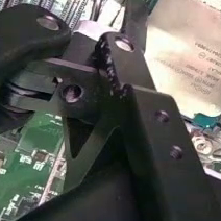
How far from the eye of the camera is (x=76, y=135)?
0.112 metres

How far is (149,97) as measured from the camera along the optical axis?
0.299 ft

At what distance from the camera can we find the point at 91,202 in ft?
0.237

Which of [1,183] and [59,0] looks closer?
[59,0]

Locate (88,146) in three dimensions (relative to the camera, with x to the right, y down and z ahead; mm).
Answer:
(-5, 9, 105)

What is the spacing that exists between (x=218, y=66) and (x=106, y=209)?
0.086 metres

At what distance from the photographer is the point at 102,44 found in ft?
0.374

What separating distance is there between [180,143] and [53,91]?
0.039 metres

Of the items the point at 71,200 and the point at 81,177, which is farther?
the point at 81,177

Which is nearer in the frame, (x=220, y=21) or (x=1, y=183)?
(x=220, y=21)

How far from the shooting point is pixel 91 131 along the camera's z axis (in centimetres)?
11.4

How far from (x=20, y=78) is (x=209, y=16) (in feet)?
0.215

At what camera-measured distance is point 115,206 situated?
73 mm

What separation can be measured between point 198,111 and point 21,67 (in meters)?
0.079

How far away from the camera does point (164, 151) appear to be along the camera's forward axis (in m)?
0.078

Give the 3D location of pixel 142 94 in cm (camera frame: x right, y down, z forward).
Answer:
(0.7, -0.4, 9.1)

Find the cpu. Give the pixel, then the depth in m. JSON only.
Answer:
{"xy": [203, 51], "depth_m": 0.140}

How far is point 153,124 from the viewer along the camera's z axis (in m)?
0.084
